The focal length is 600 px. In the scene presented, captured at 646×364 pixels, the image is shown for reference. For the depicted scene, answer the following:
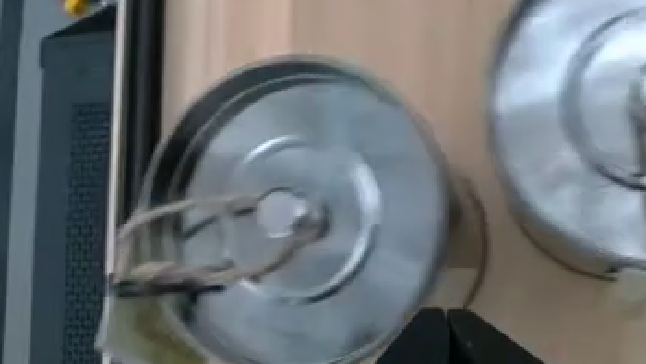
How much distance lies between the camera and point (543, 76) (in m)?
0.130

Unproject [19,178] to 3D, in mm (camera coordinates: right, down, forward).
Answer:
(-748, -3, 1584)

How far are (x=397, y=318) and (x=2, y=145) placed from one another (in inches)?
67.15

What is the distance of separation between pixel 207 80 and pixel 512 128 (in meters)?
0.335

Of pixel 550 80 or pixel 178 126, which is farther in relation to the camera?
pixel 178 126

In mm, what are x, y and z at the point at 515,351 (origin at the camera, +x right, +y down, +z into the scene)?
(27, 24, 80)

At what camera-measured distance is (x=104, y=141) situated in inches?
26.22

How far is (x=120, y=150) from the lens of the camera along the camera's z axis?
17.16 inches

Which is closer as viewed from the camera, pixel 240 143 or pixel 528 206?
pixel 528 206

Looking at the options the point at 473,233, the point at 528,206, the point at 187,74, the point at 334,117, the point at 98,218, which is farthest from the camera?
the point at 98,218

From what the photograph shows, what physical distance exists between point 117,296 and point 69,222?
0.557m

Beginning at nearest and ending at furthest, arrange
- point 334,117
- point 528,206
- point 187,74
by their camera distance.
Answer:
1. point 528,206
2. point 334,117
3. point 187,74

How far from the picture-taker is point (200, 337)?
0.457 ft

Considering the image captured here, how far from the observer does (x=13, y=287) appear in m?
1.528

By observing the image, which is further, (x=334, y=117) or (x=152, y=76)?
(x=152, y=76)

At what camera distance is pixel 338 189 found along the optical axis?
139 millimetres

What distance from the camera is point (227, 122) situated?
161 millimetres

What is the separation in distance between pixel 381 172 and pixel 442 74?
3.98 inches

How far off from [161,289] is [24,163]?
1601 millimetres

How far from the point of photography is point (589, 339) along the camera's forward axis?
0.189 metres

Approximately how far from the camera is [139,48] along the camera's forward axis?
44.8 centimetres

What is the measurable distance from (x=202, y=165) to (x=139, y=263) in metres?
0.029

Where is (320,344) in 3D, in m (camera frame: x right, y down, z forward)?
(0.000, 0.037, 0.134)
